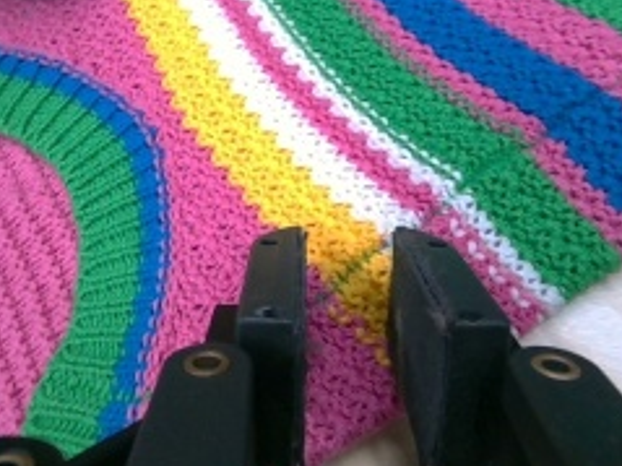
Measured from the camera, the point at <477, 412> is 3 inches away.
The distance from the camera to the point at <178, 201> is 4 inches.
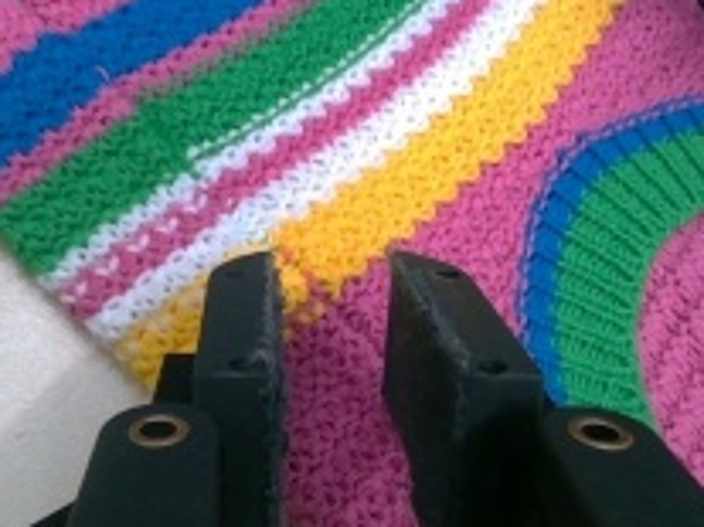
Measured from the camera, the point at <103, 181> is 4 inches away.
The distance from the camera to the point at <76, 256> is 4 inches.
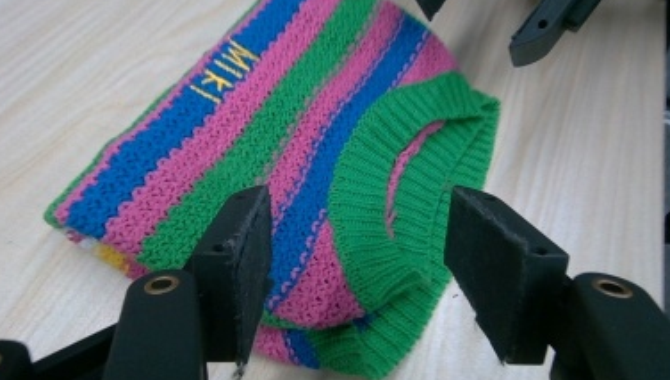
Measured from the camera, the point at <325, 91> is 7 inches away.
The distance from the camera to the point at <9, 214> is 6 inches.
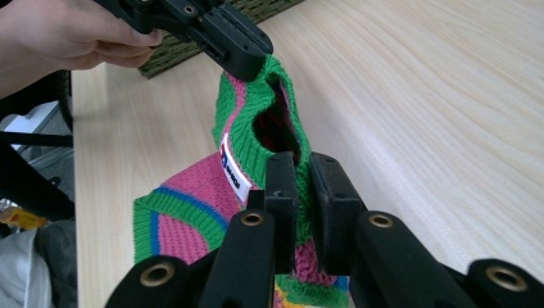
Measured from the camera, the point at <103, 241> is 10 inches away.
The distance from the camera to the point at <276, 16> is 14 inches.
